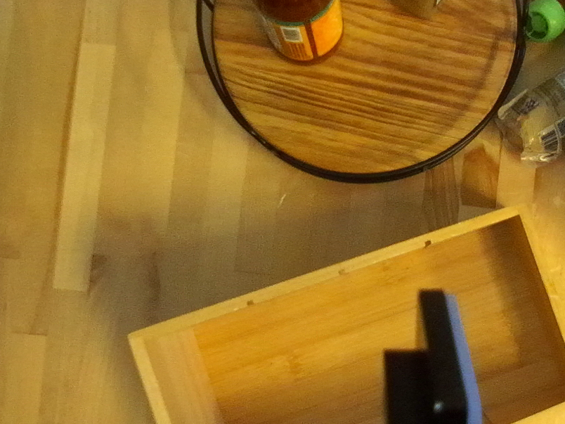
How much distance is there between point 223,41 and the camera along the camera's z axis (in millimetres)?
577

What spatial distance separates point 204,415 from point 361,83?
0.267 meters

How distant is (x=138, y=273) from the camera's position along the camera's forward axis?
0.592 meters

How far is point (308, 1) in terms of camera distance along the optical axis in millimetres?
455

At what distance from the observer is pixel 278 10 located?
0.459m

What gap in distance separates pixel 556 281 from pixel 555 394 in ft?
0.303

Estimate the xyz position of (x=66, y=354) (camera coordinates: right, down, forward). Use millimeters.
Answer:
(-167, 112, 594)

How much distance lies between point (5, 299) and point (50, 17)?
0.225 metres

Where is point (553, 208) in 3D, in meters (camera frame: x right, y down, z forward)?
(0.209, -0.003, 0.552)

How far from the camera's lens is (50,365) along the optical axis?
1.950 ft

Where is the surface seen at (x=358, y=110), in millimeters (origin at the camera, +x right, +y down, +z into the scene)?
(58, -76, 555)

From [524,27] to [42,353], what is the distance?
1.467ft

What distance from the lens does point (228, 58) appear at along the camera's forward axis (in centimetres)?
57.5

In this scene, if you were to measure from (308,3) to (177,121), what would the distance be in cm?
18.2

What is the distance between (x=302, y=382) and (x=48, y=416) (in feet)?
0.665

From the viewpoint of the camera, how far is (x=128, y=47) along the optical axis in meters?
0.609

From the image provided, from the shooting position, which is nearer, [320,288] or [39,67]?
[320,288]

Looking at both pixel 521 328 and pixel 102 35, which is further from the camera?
pixel 102 35

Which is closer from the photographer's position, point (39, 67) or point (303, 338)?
point (303, 338)

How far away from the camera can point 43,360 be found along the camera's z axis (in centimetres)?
59.5

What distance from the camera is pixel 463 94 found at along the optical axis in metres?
0.546
